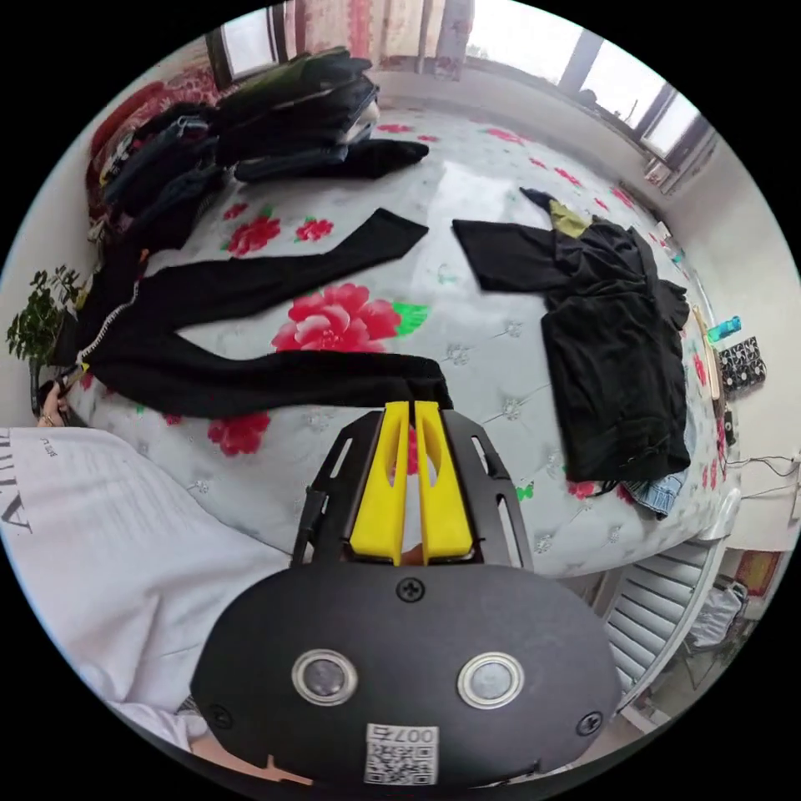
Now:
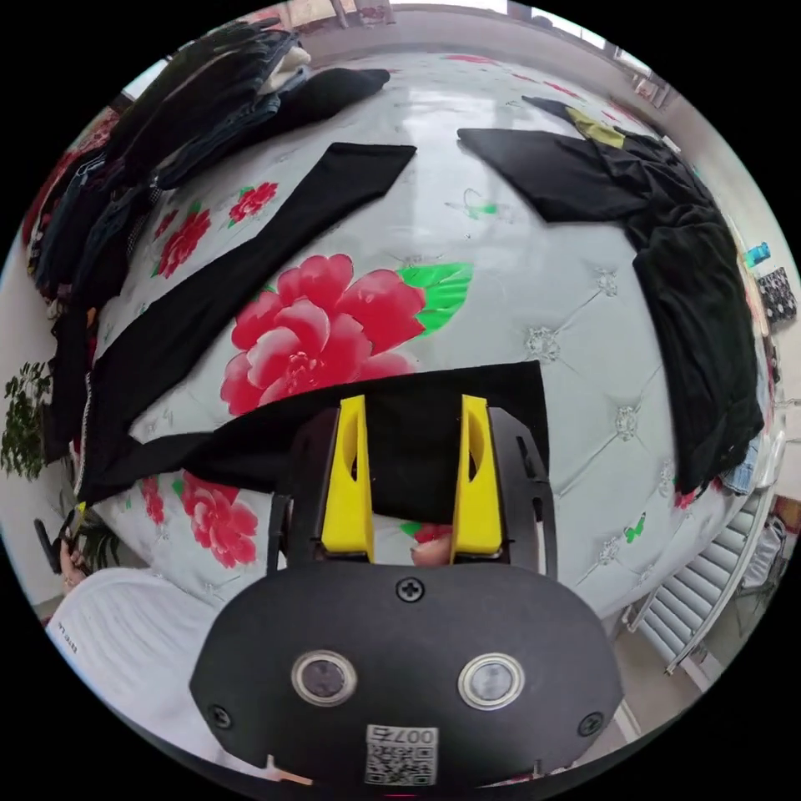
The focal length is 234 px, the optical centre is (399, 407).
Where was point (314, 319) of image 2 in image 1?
[342, 316]
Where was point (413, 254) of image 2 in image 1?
[402, 295]
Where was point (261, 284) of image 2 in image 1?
[313, 287]
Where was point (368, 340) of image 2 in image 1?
[368, 333]
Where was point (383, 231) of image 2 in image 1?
[390, 280]
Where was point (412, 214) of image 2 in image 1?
[408, 274]
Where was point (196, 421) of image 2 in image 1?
[244, 354]
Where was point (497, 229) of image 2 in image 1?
[452, 291]
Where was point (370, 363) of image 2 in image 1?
[366, 344]
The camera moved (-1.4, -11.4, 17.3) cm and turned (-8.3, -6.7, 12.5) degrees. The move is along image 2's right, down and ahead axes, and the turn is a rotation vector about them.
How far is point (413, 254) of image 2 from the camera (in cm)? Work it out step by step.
Same point in image 1: (402, 295)
Lens distortion: too large to triangulate
Depth ~ 20.6 cm
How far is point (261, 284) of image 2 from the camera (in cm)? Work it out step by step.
Same point in image 1: (313, 287)
Lens distortion: too large to triangulate
Depth ~ 22.4 cm
